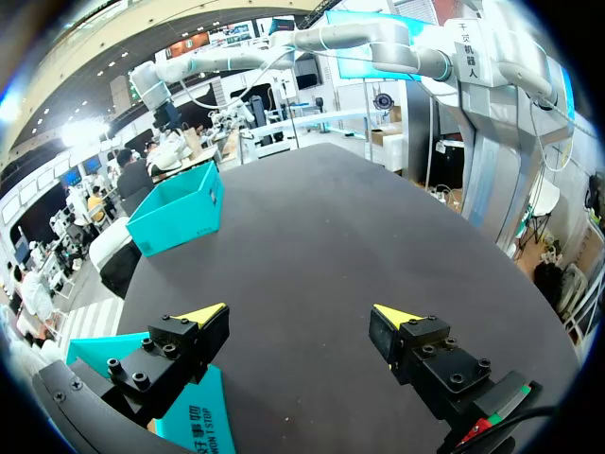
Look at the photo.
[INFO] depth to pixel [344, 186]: 64.3 cm.
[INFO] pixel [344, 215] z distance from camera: 51.6 cm.
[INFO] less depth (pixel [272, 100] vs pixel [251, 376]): Pixel [251, 376].
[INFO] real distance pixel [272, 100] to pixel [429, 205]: 618.4 cm.
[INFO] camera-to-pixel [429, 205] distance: 48.3 cm.
